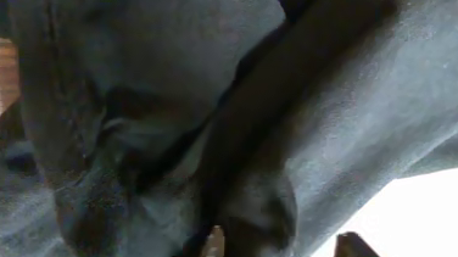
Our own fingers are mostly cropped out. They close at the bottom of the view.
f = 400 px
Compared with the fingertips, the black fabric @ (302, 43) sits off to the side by 0.8 centimeters to the right.
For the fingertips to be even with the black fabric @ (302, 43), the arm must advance 5.8 centimeters.
